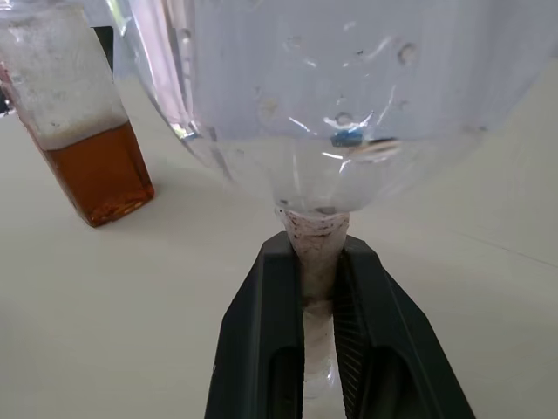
Question: narrower than 30 millimeters, the drink at x=99, y=170?
Answer: Nope.

Question: Work out how far the drink at x=99, y=170 is from the camera's viewpoint.
Answer: 239 millimeters.

